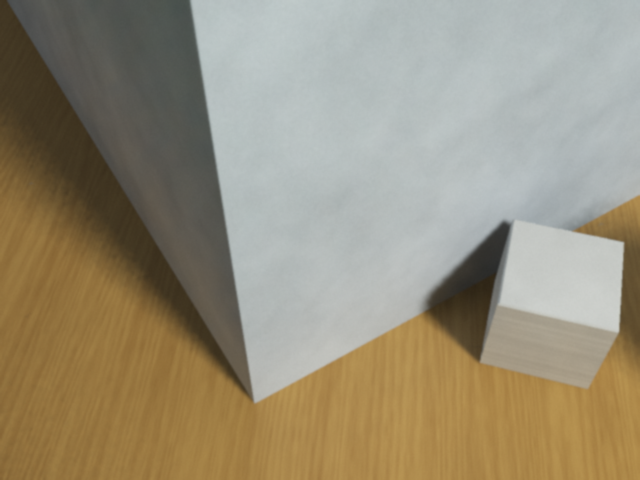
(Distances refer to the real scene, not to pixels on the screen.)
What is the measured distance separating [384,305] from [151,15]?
0.549 ft

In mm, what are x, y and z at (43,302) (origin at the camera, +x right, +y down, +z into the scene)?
(-131, 30, 361)

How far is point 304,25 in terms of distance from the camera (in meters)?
0.198

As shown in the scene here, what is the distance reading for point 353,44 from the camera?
21.2 cm

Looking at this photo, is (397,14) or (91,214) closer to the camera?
(397,14)

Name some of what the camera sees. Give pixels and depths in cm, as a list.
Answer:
- cube (554, 304): 30.2 cm

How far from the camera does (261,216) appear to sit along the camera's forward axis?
242mm

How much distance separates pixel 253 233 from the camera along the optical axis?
0.246m

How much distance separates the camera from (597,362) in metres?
0.312

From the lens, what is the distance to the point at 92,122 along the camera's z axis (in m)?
0.401

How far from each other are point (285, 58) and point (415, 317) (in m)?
0.181

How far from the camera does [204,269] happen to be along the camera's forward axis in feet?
0.978

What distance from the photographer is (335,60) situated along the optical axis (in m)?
0.212

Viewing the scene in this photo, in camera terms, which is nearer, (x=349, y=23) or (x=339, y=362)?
(x=349, y=23)

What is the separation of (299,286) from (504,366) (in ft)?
0.358

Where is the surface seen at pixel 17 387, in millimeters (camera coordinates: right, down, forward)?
(-132, 64, 332)

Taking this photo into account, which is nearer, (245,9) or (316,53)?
(245,9)

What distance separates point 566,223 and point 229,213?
0.206 meters
